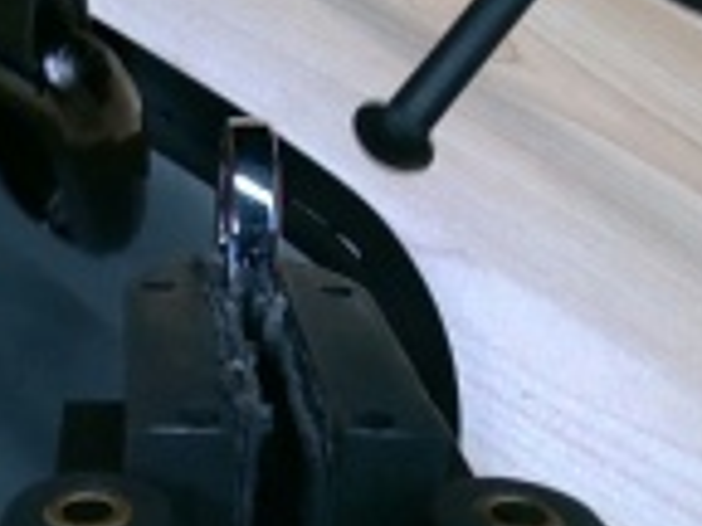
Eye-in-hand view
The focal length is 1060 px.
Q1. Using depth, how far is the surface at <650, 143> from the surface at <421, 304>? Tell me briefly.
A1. The straight-line distance between the surface at <650, 143> and the surface at <421, 304> is 99 mm.

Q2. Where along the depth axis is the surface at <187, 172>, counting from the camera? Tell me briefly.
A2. The surface at <187, 172> is at a depth of 300 mm.

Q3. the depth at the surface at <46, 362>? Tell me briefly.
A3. The distance from the camera to the surface at <46, 362> is 278 mm.

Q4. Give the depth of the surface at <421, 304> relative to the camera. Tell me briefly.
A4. The distance between the lens and the surface at <421, 304> is 274 mm.

